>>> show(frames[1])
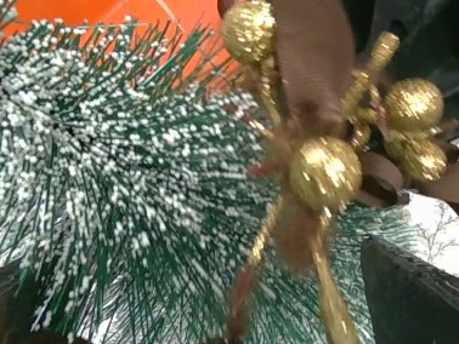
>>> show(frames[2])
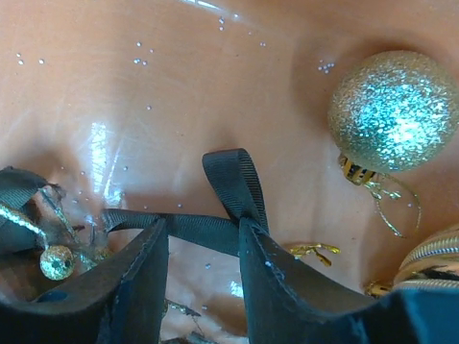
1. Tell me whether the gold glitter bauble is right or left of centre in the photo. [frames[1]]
right
